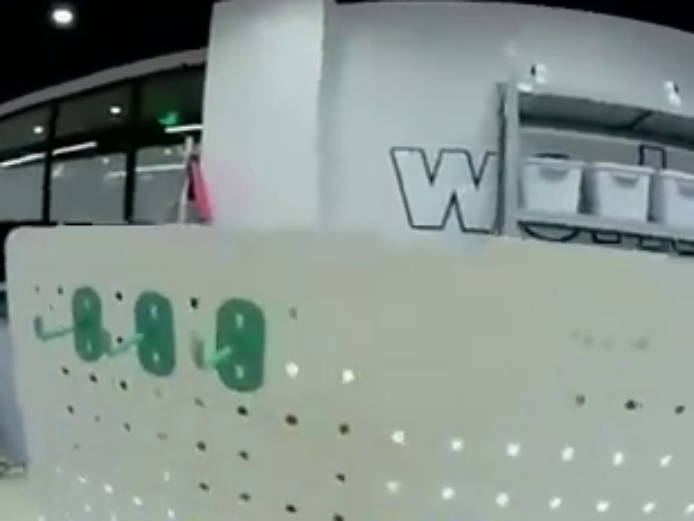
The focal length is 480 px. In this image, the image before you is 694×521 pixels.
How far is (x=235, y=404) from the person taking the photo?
0.220 meters

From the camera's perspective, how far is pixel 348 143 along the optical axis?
2694mm

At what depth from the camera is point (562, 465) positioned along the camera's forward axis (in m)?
0.180

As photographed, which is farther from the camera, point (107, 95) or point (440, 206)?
point (107, 95)

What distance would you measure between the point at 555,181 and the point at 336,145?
1.286 m

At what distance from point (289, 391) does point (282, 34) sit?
2.645 meters

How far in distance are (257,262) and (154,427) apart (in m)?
0.114

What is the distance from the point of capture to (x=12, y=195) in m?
3.780

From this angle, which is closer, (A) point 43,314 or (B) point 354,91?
(A) point 43,314

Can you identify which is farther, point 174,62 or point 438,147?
point 174,62

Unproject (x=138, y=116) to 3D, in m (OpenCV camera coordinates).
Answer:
(-1.659, -1.212, 3.488)

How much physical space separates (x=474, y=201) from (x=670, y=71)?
1536mm

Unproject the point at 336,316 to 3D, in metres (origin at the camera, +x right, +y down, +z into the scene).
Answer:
(-0.004, 0.024, 0.204)

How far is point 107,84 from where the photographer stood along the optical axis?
3.530 metres

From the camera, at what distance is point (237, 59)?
253.6 cm

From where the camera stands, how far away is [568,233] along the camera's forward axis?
228.6 centimetres

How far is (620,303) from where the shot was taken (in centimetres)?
17.1
